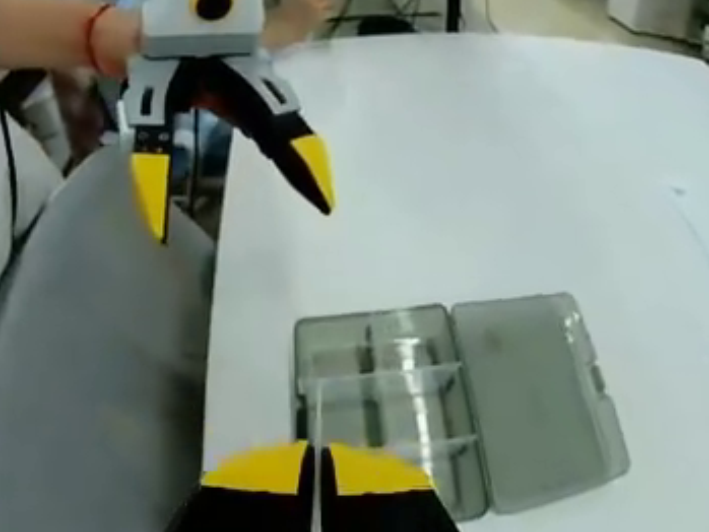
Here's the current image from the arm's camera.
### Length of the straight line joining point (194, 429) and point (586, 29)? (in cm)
365.4 centimetres

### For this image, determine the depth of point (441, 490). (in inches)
10.9 inches

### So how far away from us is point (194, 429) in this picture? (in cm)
34.0 centimetres

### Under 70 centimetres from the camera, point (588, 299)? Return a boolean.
True

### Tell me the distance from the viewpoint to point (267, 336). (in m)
0.362 metres

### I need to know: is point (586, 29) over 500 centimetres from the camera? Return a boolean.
False

